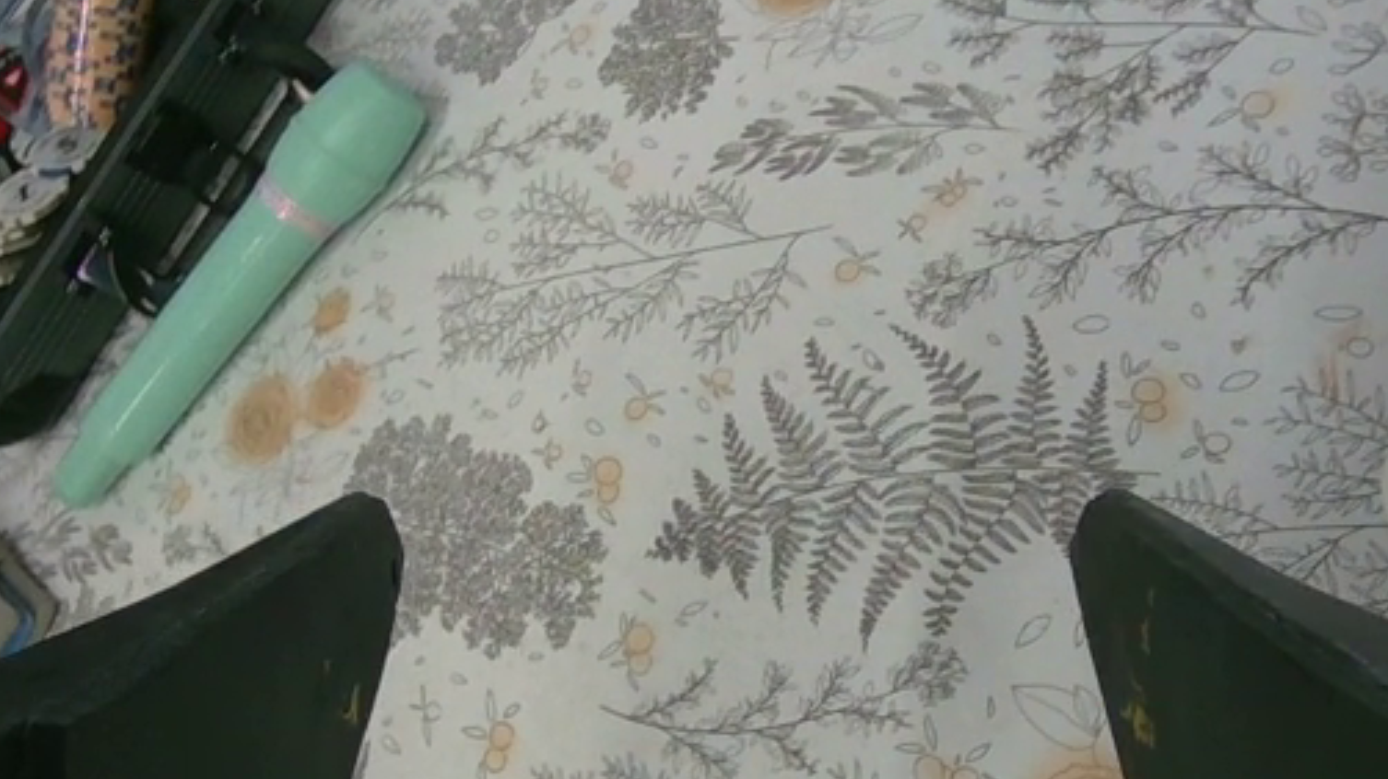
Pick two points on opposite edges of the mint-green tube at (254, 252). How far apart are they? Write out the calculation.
Real size ~ 23.4 cm
Endpoints: (56, 491), (396, 83)
Size in pixels = sqrt((396 - 56)**2 + (491 - 83)**2) = 531 px
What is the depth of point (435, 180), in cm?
50.0
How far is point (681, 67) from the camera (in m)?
0.459
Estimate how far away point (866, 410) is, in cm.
38.1
